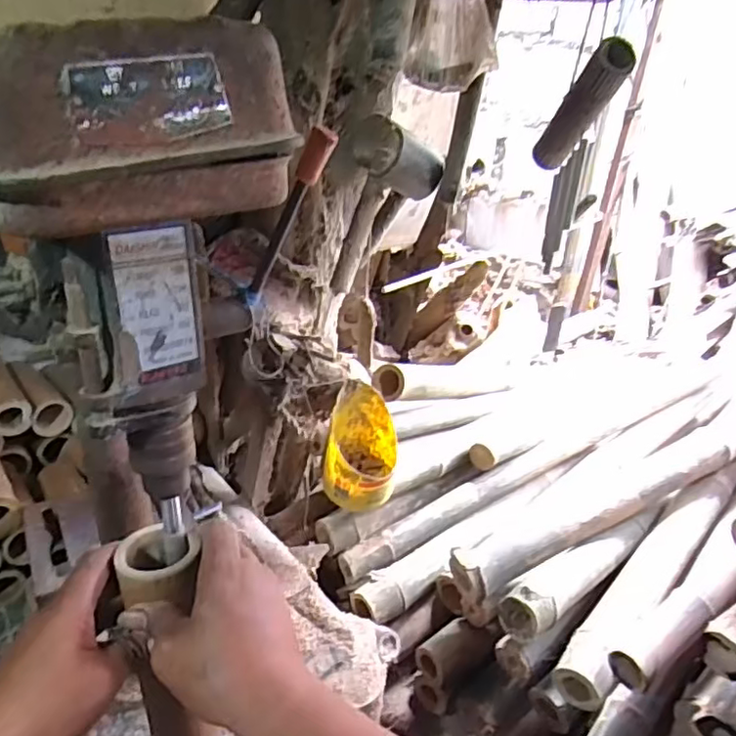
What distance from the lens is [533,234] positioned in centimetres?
216.1

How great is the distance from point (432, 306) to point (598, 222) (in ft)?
2.666

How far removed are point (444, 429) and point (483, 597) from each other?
33.3 centimetres

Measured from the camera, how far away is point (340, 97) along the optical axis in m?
0.831

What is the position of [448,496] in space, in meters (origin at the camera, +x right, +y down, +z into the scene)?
(0.132, 0.210, 1.019)

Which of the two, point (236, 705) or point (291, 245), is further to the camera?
point (291, 245)

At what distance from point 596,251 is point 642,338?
35.4 cm

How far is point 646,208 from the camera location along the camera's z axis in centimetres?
218.4

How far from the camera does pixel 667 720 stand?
0.688 m

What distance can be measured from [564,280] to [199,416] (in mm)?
1488

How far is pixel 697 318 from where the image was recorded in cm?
193.2

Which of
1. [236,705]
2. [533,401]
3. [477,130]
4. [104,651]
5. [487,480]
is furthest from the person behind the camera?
[477,130]

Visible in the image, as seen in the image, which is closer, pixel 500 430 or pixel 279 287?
pixel 279 287

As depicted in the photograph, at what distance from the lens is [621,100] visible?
181.5 cm

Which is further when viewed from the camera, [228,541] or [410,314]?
[410,314]

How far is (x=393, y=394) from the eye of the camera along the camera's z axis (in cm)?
99.3

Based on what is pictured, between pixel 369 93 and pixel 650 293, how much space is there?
175.6 centimetres

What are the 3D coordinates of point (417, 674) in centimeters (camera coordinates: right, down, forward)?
(6.9, 42.2, 85.5)

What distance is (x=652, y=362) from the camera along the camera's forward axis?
64.47 inches

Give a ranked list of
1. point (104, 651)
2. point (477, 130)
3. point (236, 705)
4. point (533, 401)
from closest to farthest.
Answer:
point (236, 705) < point (104, 651) < point (533, 401) < point (477, 130)

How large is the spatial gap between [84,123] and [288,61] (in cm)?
54.6

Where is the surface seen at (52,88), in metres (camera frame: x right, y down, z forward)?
(-0.127, -0.112, 0.251)

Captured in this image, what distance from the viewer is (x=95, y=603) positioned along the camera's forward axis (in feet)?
1.333
